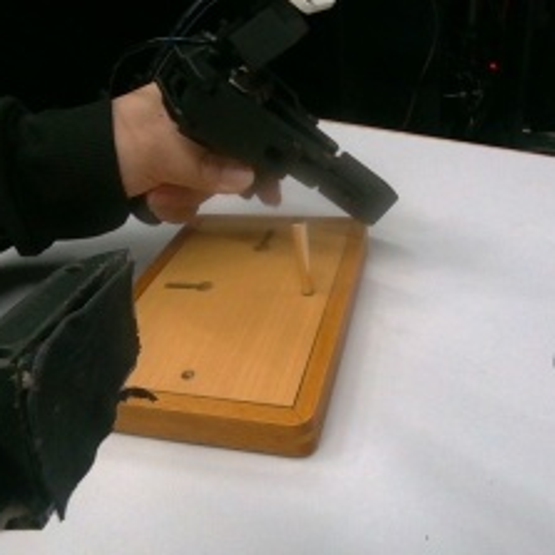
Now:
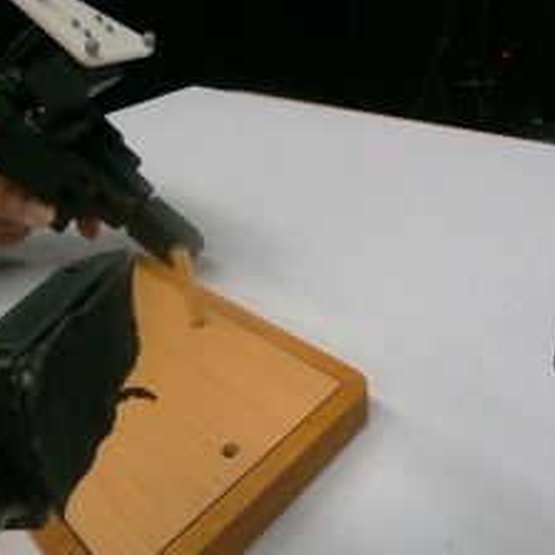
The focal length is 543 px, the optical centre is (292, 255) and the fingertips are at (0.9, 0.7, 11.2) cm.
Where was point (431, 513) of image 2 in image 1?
[409, 509]
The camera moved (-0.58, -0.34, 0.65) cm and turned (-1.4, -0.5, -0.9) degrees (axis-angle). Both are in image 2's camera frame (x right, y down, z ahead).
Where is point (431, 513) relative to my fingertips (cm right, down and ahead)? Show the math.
Match in image 1: (409, 509)
Lens distortion: small
Corrected for the turn = (409, 509) rotated by (1.4, 0.5, 0.9) degrees = (409, 495)
Disparity in x = 409 − 431 = -22 px
Pixels from centre = 409 − 292 = 117 px
Depth = (focal length × move right − pixels from centre × move ahead) / disparity = (543 × (-0.58) − 117 × 0.65) / (-22) = (-314.94 − 76.05) / (-22) = -390.99 / (-22) = 17.8 cm
Right of the camera = (x − centre x) × depth / focal length = (431 − 292) × 17.8 / 543 = 4.6 cm
Down from the camera = (y − centre y) × depth / focal length = (513 − 255) × 17.8 / 543 = 8.5 cm
From the fingertips = (right, down, depth) − fingertips = (4.6, 8.5, 17.8) − (0.9, 0.7, 11.2) = (3.7, 7.8, 6.6) cm
Between the fingers? no
